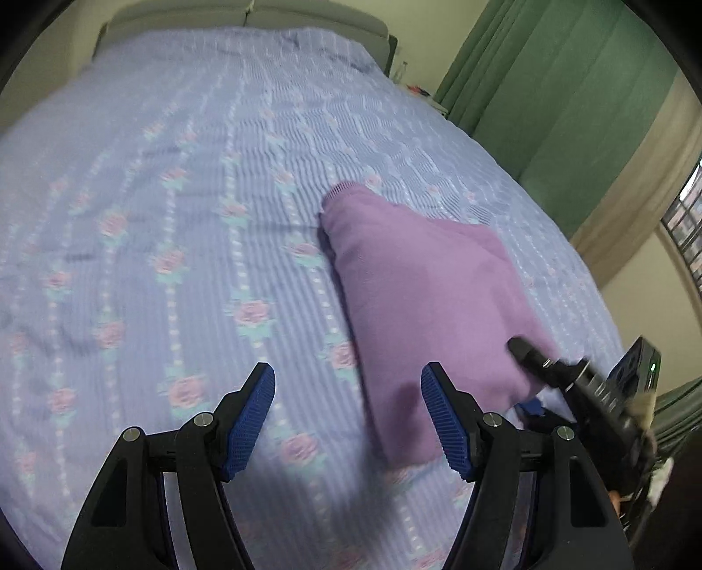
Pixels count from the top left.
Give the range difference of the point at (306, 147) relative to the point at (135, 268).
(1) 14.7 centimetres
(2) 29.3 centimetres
(1) 14.7 centimetres

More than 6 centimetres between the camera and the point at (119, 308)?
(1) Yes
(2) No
(1) Yes

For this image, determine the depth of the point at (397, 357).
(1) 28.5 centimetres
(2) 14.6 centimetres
(2) 14.6 centimetres

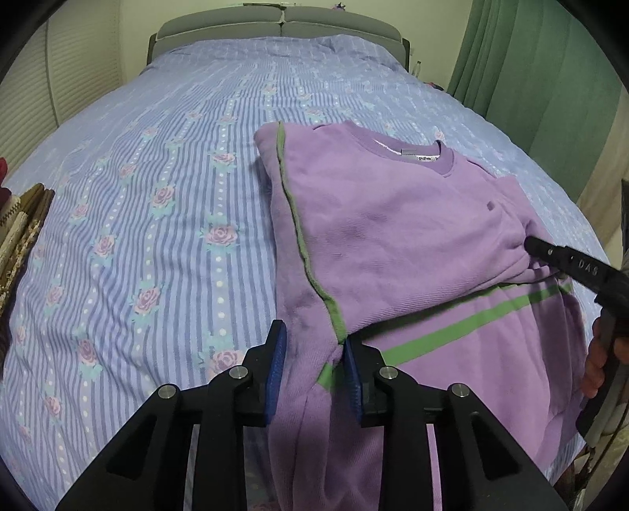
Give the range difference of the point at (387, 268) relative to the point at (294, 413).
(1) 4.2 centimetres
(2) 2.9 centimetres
(2) 2.9 centimetres

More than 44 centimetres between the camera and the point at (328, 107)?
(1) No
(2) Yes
(1) No

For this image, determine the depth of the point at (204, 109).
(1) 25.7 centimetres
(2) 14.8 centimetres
(1) 25.7 centimetres

